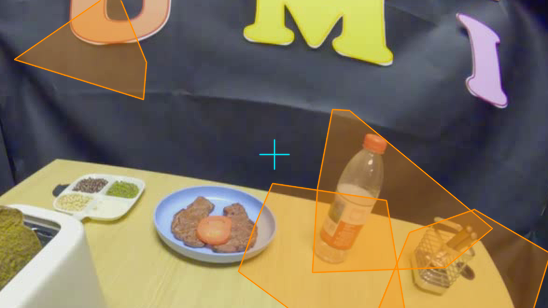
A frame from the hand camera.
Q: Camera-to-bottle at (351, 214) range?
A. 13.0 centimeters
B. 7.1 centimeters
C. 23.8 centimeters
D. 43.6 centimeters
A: D
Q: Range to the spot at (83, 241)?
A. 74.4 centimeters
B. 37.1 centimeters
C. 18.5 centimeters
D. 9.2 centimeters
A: C
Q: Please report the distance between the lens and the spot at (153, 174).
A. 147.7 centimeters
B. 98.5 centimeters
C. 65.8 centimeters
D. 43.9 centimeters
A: C
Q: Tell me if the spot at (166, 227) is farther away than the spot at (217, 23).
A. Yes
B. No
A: B
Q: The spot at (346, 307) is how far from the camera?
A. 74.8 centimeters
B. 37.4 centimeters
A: B
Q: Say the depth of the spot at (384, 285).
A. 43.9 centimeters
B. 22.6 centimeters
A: A
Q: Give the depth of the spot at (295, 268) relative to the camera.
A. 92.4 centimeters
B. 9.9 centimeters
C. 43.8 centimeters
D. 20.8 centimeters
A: C
